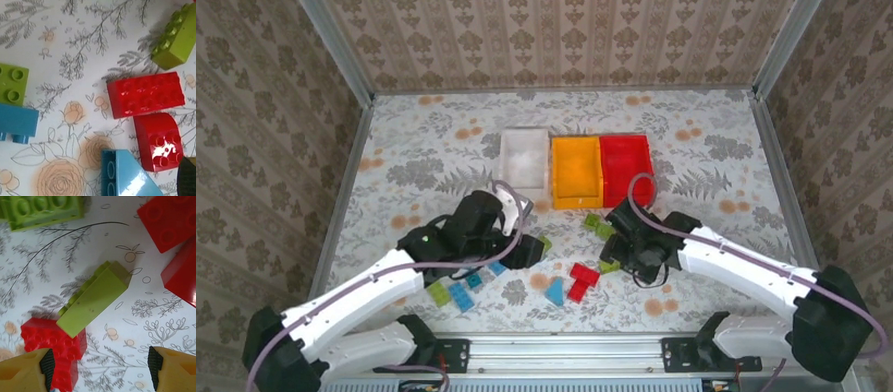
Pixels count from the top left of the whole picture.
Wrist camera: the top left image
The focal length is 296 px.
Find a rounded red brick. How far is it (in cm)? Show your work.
Pixel: (158, 141)
Edges: (154, 114), (164, 170)
Span in the image = √((164 - 154)² + (170 - 114)²) = 57 px
Actual span ≈ 4.7 cm
Depth = focal length × actual span / span in the image = 296 × 4.7 / 57 = 24.4 cm
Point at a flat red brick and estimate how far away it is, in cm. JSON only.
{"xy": [144, 94], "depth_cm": 25.3}
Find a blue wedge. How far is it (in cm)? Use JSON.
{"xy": [132, 186], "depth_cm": 21.6}
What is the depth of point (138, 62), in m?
0.281
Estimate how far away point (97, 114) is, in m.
0.255
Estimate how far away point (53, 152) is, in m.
0.235
